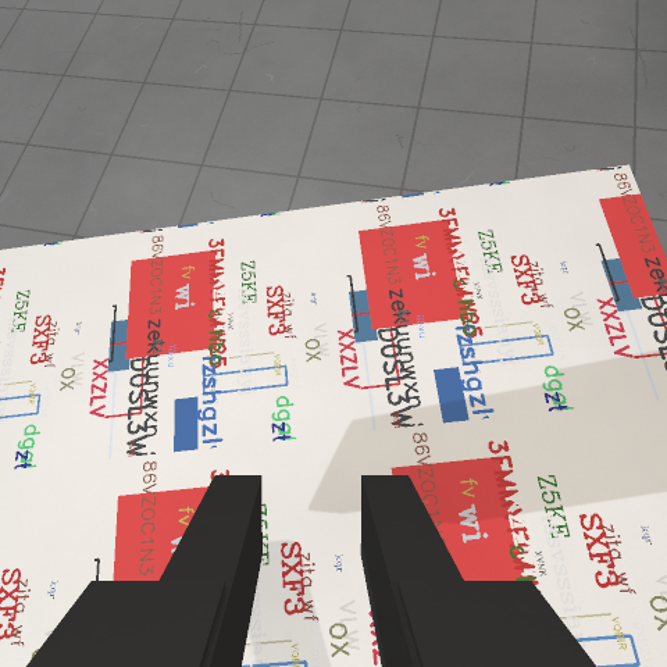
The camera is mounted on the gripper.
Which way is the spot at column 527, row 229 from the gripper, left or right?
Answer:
Relative to the gripper, the spot at column 527, row 229 is on the right.
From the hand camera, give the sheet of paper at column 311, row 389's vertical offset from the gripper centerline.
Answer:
In the end effector frame, the vertical misalignment between the approach axis and the sheet of paper is 0.029m up.
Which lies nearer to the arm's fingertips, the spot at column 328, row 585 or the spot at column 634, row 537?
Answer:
Of the spot at column 328, row 585 and the spot at column 634, row 537, the one the claw is nearest to is the spot at column 328, row 585.
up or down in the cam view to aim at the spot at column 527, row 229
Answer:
For the fingers to point right at the spot at column 527, row 229, the wrist-cam view says move up.
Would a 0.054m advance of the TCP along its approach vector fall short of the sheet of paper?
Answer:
no
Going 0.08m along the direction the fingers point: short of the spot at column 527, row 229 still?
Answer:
no
